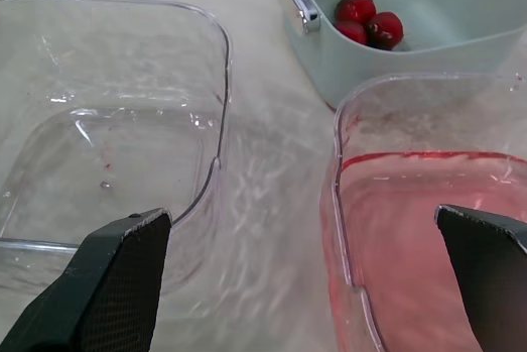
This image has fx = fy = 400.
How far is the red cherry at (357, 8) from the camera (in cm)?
32.8
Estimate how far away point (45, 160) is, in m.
0.245
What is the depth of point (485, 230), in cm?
8.1
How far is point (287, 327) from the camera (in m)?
0.197
